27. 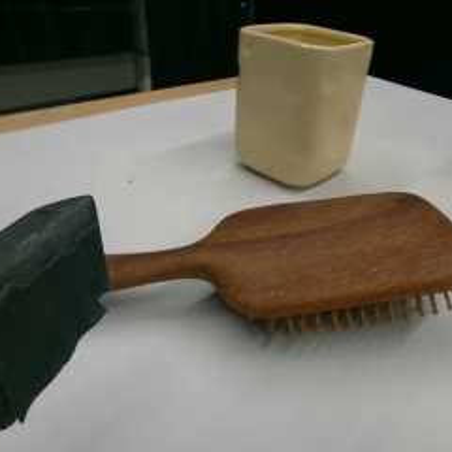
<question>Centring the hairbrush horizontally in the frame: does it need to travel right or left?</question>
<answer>left</answer>
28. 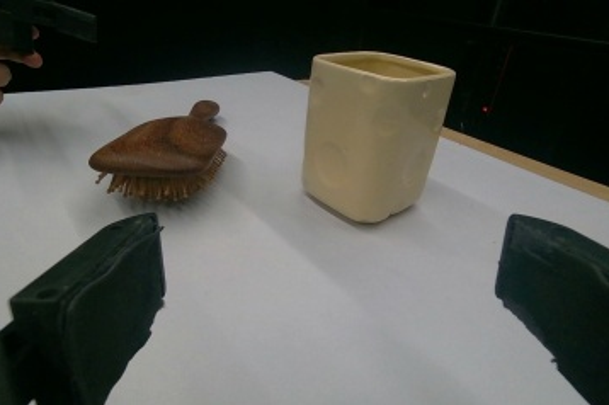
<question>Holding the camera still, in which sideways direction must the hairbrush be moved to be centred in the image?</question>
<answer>right</answer>
